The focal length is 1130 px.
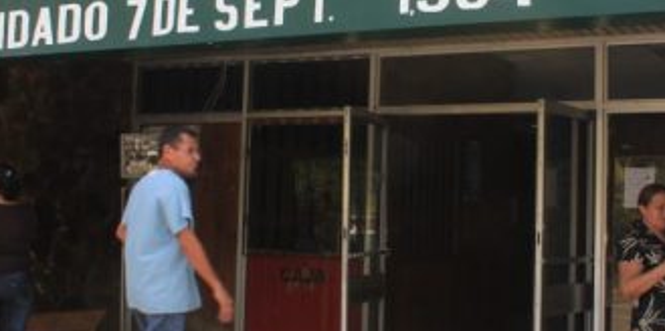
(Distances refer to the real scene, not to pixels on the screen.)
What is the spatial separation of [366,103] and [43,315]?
3072 mm

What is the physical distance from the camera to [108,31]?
6.73 m

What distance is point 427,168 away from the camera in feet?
30.2

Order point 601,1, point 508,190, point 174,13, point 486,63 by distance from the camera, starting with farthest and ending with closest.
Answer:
point 508,190 → point 486,63 → point 174,13 → point 601,1

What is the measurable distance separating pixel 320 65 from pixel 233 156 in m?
1.17

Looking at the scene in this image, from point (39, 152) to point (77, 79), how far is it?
2.48ft

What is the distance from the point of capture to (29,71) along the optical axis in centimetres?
955

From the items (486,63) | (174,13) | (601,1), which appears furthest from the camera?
(486,63)

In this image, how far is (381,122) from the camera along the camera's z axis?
8.46 m

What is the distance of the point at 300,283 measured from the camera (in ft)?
30.6

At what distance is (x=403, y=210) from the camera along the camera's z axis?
907cm

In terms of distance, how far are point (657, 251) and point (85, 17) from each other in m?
3.59

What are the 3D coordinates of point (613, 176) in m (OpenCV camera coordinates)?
(1.96, 0.08, 7.80)

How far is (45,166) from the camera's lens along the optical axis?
9629 millimetres

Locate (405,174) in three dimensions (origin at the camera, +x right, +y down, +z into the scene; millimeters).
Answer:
(580, 72, 8984)

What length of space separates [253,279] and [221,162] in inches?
41.8

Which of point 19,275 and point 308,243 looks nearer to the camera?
point 19,275

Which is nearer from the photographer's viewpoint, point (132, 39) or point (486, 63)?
point (132, 39)

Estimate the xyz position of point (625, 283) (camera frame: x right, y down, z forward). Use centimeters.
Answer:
(146, 59, 560)

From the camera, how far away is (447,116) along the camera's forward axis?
352 inches

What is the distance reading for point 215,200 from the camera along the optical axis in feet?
32.4

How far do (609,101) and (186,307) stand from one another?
3628 millimetres

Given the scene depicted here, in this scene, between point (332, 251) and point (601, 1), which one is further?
point (332, 251)
